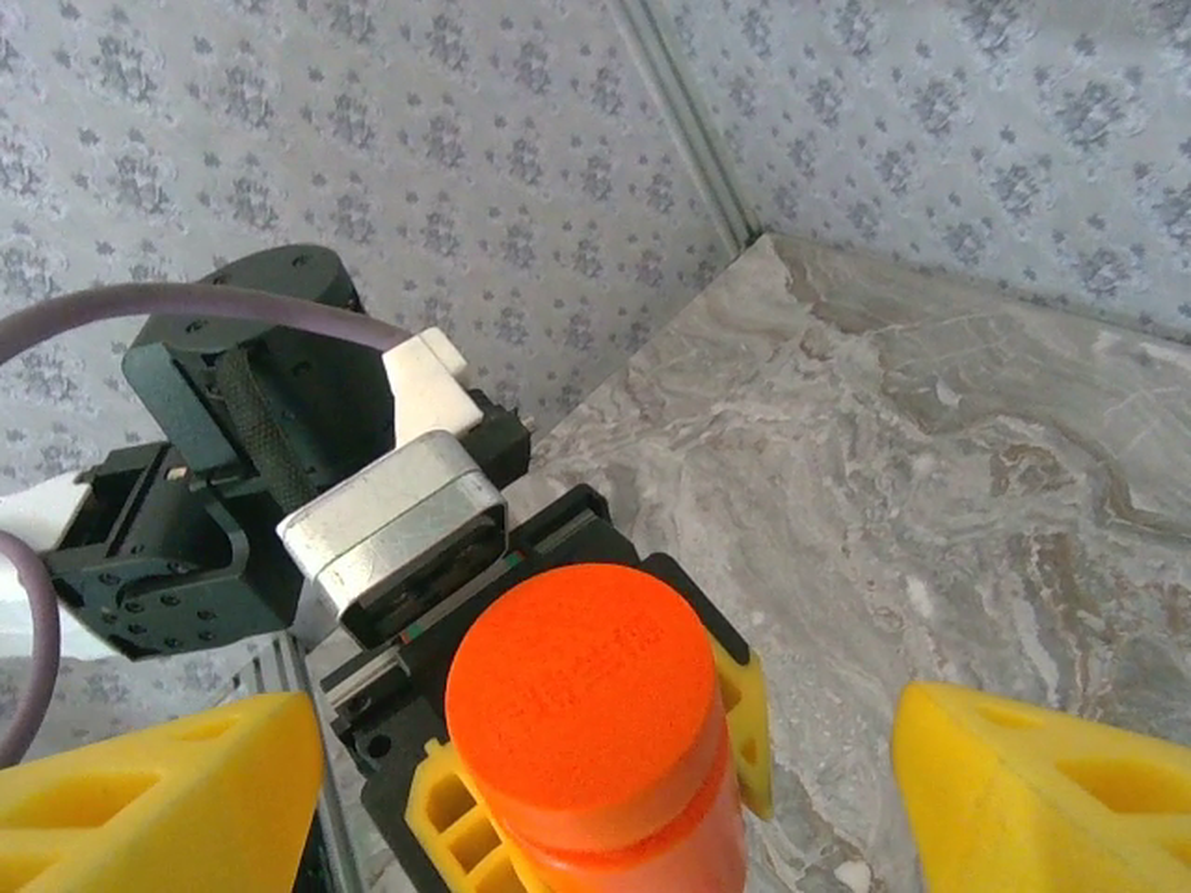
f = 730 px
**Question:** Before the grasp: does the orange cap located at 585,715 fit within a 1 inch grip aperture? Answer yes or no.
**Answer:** no

